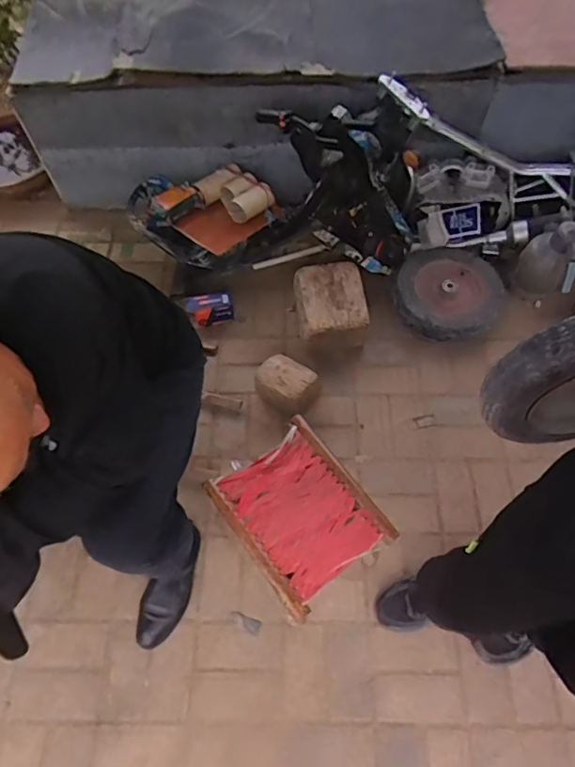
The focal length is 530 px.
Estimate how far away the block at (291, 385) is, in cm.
138.5
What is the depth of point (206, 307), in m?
1.514
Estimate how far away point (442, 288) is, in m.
1.502
